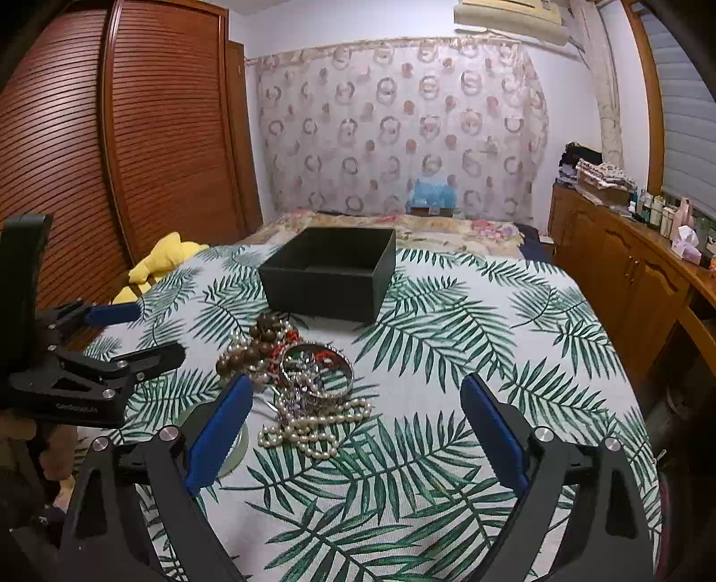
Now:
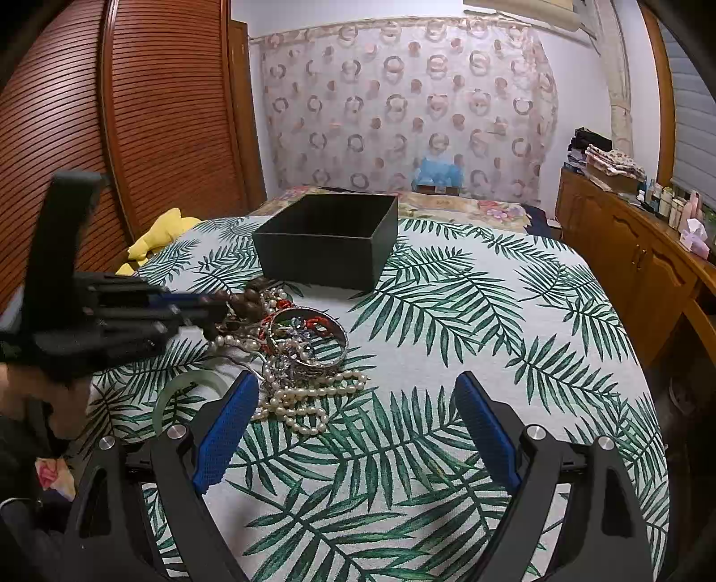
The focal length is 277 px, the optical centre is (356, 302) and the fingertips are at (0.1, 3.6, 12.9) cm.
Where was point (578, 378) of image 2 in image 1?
[567, 397]
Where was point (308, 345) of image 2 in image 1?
[317, 377]
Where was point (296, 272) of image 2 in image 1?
[301, 305]
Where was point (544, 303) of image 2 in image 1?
[536, 328]
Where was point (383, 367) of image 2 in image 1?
[387, 395]
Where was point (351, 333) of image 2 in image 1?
[355, 364]
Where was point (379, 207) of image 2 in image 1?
[378, 242]
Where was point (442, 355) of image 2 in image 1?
[440, 382]
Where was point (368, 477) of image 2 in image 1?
[377, 494]
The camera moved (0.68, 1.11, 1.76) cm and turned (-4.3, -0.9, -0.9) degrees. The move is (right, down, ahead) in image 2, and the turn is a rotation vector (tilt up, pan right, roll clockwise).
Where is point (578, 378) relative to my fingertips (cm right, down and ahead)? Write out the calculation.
Match in image 1: (567, 397)
Lens distortion: too large to triangulate
Depth by eye ≈ 15.9 cm
Right of the camera ≈ 17.5 cm
Down from the camera ≈ 6.0 cm
Offset = (right, down, depth) − fingertips = (17.5, 6.0, 15.9) − (0.1, 3.6, 12.9) = (17.4, 2.4, 3.0) cm
If I closed now, would that point be between the fingertips? no
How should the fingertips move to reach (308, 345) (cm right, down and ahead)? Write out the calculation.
Match in image 1: (317, 377)
Lens distortion: small
With the camera's turn undone = (317, 377) rotated by (4.3, 0.9, 0.9) degrees = (321, 354)
Disparity in x = 321 − 308 = 13 px
Pixels from centre = 321 − 356 = -35 px
Depth = (focal length × move right − pixels from centre × move ahead) ÷ disparity = (277 × 0.68 − (-35) × 1.76) ÷ 13 = (188.36 − (-61.6)) ÷ 13 = 249.96 ÷ 13 = 19.2 cm
Right of the camera = (x − centre x) × depth ÷ focal length = (308 − 356) × 19.2 ÷ 277 = -3.3 cm
Down from the camera = (y − centre y) × depth ÷ focal length = (345 − 302) × 19.2 ÷ 277 = 3.0 cm
Offset = (right, down, depth) − fingertips = (-3.3, 3.0, 19.2) − (0.1, 3.6, 12.9) = (-3.4, -0.6, 6.3) cm
If I closed now, would that point be between the fingertips? no
